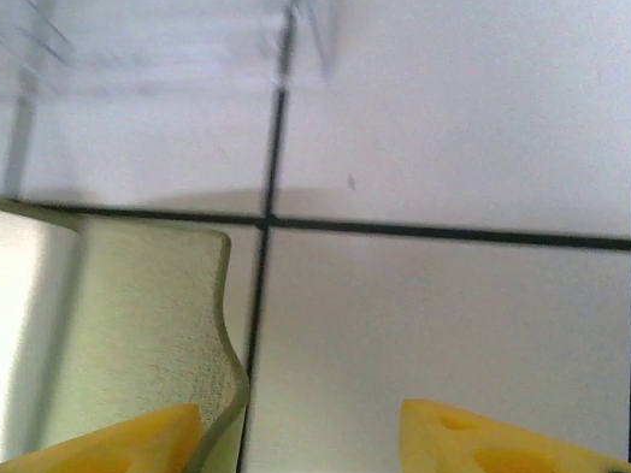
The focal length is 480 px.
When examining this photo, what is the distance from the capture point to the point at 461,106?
13.8cm

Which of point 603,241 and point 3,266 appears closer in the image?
point 603,241

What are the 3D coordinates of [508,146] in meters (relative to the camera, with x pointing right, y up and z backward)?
(0.053, 0.025, -0.133)

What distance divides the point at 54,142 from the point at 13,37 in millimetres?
49

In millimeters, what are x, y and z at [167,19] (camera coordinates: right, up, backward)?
(-51, 75, -163)

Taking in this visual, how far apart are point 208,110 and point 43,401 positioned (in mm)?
110

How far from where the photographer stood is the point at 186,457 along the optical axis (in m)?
0.08

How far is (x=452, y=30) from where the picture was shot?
0.14 m

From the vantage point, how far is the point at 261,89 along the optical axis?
15.2 cm

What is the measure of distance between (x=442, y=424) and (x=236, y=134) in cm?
10.7

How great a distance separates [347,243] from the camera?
13.8 centimetres

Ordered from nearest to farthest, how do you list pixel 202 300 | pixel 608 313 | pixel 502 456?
pixel 502 456
pixel 608 313
pixel 202 300

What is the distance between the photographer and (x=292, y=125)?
0.484 ft

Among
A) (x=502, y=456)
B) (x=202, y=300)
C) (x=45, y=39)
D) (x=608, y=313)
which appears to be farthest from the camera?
(x=45, y=39)

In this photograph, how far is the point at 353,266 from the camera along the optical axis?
136mm

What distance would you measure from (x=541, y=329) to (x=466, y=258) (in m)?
0.03

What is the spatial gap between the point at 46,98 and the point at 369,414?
6.14 inches

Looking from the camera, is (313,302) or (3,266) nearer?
(313,302)

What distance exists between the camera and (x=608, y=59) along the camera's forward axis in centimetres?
13.2

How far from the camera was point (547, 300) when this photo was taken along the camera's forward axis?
125 millimetres

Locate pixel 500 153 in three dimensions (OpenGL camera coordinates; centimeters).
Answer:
(5.0, 2.3, -13.3)

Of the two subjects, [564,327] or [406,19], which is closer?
[564,327]

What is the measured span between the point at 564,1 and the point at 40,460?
163 mm
